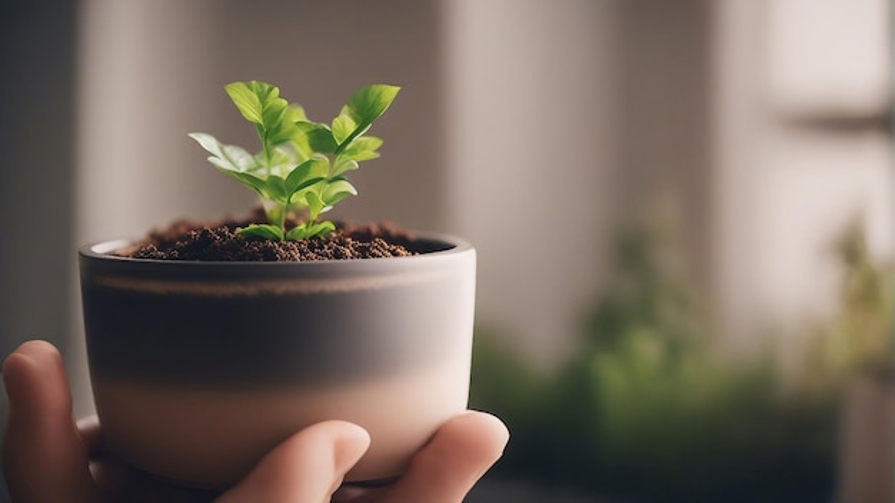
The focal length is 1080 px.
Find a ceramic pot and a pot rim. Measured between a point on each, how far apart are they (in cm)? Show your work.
Ceramic pot: at (275, 355), depth: about 25.8 cm
Pot rim: at (432, 239), depth: about 31.6 cm
Gap across the image: about 4.7 cm
Depth gap = 31.6 - 25.8 = 5.8 cm
Total distance = sqrt(gap across the image^2 + depth gap^2) = sqrt(4.7^2 + 5.8^2) = 7.5 cm
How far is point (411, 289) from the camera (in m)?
0.270
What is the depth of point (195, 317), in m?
0.258
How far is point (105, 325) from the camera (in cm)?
27.2
